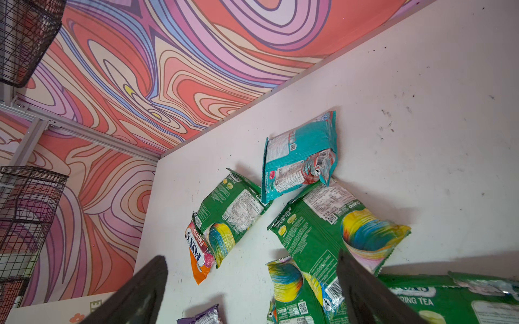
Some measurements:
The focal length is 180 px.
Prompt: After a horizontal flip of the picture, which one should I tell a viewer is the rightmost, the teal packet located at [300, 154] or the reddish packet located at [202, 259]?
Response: The reddish packet

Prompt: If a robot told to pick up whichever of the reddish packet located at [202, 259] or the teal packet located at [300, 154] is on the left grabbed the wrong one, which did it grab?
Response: The teal packet

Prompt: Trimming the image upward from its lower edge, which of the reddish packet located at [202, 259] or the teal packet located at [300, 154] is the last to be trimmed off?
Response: The teal packet

